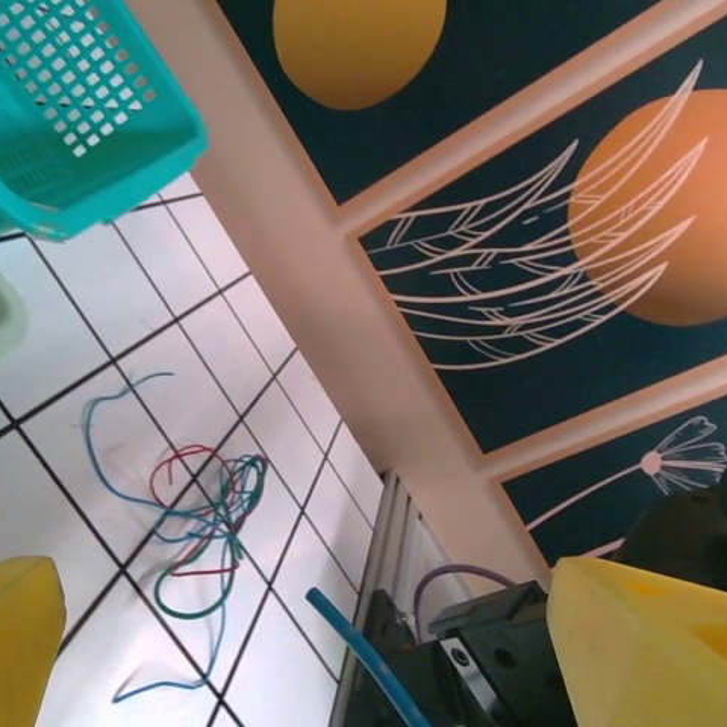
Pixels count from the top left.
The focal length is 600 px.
- is the teal basket @ 85,121 on the right or left of the robot hand in this shot?
= left
- up or down in the image to move the gripper away from the teal basket @ 85,121?
= down
